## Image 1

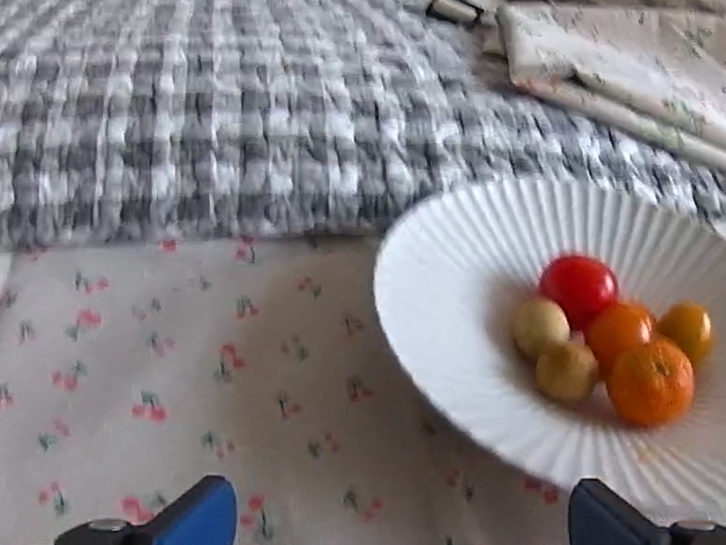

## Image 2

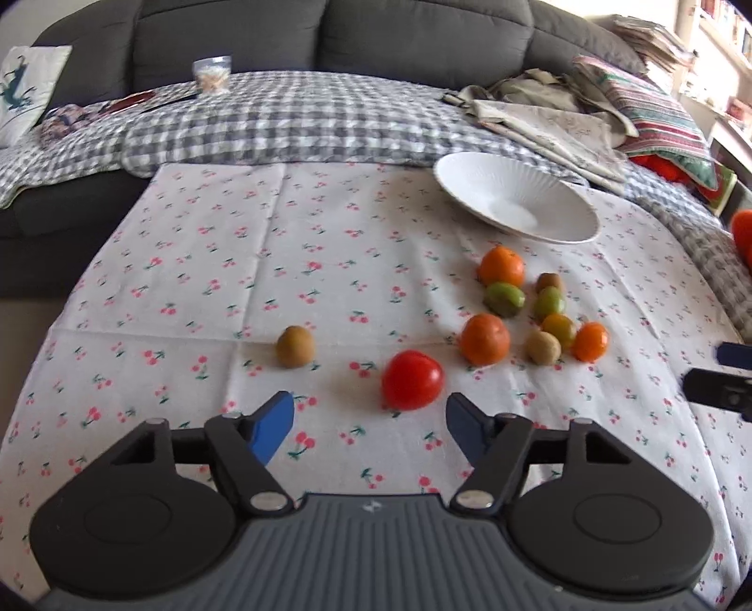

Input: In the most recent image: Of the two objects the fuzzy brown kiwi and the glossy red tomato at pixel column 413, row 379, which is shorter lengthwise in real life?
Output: The fuzzy brown kiwi
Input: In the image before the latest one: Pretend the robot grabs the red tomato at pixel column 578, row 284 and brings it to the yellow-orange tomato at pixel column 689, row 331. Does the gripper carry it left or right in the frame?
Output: Right
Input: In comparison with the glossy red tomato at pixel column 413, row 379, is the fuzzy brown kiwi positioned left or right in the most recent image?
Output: Left
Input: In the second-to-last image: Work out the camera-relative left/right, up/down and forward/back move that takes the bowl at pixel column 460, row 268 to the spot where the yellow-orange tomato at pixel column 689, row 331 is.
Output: 10.5 cm right / 3.0 cm down / 2.9 cm back
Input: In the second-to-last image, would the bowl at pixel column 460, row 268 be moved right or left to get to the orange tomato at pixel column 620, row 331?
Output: Right
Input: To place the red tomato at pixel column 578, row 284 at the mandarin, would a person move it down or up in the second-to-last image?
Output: Down
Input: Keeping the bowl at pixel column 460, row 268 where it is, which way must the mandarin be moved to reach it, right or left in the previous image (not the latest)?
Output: Left
